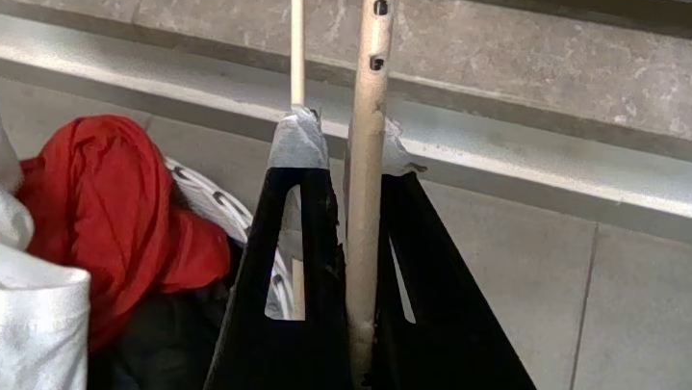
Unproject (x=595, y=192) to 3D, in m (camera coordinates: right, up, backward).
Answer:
(0.269, 0.005, -0.715)

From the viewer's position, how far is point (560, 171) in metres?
0.707

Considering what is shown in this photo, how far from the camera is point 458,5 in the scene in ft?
1.855

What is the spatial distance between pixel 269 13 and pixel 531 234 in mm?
417

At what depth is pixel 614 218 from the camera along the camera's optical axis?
2.480 feet

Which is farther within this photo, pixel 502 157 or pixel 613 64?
pixel 502 157

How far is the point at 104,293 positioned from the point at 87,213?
0.057m

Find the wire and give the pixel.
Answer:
[371,92]

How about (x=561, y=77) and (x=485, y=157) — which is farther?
(x=485, y=157)

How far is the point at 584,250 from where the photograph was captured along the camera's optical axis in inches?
30.43

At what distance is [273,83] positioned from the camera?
715 millimetres

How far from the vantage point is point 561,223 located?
0.783 metres

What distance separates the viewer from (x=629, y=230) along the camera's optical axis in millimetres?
772

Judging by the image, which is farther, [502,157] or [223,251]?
[502,157]

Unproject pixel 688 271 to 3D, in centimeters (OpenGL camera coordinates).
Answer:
(38.5, -8.4, -75.7)

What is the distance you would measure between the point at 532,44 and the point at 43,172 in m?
0.411

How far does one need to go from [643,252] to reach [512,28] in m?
0.358

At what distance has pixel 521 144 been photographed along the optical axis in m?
0.677
